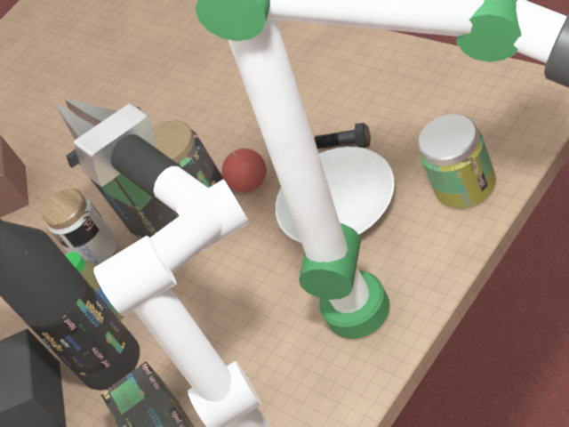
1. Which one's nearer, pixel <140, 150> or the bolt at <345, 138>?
Pixel <140, 150>
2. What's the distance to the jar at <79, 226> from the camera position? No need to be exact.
Roughly 1.5 meters
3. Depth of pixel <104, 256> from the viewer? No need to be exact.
Roughly 1.6 meters
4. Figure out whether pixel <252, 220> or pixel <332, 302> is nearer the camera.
Pixel <332, 302>
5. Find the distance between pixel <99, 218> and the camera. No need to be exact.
Roughly 1.5 meters
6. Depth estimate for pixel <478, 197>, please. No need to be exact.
Roughly 1.4 meters
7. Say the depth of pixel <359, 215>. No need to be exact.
Roughly 1.5 meters
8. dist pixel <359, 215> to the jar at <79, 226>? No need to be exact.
Roughly 0.4 meters
